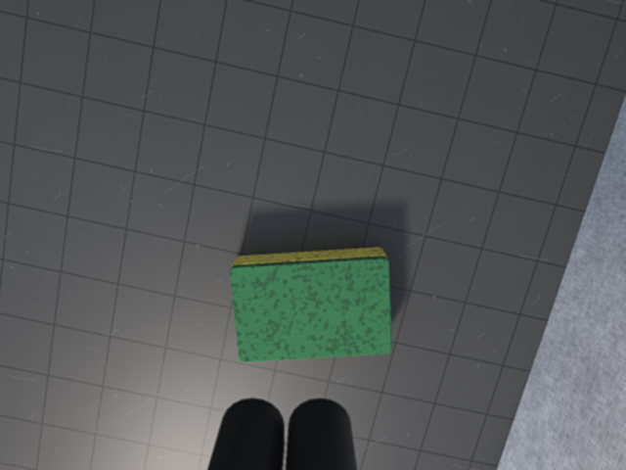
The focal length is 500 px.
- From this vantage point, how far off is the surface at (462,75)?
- About 36.0 cm.
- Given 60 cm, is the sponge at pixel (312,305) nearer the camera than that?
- Yes.
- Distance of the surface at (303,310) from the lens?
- 36.3 cm.
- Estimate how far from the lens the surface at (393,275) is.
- Looks like 39.1 cm.
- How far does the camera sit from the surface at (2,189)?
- About 37.7 cm from the camera.
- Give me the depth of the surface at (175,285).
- It's 39.3 cm away.
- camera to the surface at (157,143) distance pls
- It's 37.0 cm away.
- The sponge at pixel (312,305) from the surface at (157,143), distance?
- Around 16.3 cm, point to point.
